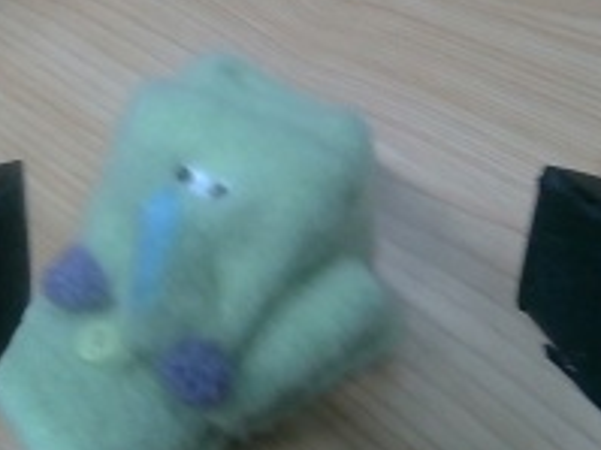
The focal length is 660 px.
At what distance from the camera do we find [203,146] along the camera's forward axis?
0.16 m

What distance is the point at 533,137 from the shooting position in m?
0.21

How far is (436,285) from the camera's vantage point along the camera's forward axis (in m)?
0.19

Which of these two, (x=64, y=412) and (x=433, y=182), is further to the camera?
(x=433, y=182)

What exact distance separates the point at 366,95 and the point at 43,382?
137mm

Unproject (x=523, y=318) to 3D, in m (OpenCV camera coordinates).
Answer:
(0.059, 0.024, 0.187)

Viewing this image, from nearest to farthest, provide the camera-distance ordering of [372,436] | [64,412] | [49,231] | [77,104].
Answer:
[64,412]
[372,436]
[49,231]
[77,104]

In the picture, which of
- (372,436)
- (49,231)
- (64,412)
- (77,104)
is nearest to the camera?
(64,412)

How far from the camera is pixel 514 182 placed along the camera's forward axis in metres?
0.21

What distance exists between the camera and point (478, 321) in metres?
0.19

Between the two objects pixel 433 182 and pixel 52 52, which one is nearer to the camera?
pixel 433 182

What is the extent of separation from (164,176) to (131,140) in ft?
0.06

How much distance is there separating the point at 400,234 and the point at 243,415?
76 millimetres

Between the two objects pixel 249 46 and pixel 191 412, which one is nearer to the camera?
pixel 191 412

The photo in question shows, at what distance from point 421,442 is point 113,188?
10.0 cm

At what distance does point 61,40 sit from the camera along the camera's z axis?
0.816 ft

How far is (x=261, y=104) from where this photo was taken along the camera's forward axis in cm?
16.9

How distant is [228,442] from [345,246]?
0.198 feet

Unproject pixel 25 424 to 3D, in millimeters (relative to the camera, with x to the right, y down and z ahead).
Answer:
(-66, 48, 154)

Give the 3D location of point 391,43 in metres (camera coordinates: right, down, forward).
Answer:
(0.032, -0.065, 0.236)

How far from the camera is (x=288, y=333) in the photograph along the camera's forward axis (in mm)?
154

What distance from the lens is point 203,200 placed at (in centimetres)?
15.2

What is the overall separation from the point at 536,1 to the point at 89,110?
0.541ft
